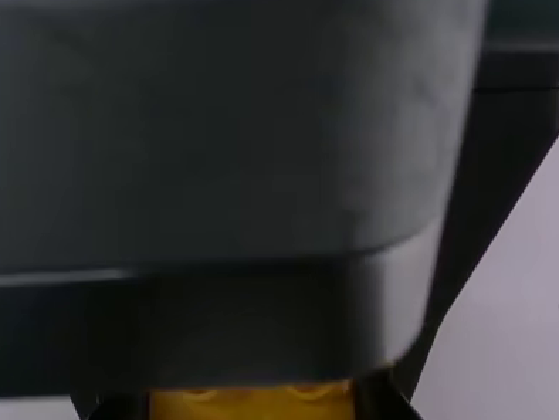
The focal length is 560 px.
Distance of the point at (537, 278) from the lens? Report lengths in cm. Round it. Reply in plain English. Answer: From the lens, the point at (537, 278) is about 15 cm away.
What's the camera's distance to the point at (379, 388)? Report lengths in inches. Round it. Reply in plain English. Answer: Measured from the camera, the point at (379, 388) is 4 in away.
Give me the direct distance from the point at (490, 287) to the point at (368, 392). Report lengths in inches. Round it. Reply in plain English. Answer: The direct distance between the point at (490, 287) and the point at (368, 392) works out to 3 in.
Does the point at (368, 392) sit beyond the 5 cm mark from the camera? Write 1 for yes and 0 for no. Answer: 1
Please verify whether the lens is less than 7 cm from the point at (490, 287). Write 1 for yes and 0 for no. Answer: 0
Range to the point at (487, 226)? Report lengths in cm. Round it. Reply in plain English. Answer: From the viewpoint of this photo, the point at (487, 226) is 9 cm away.
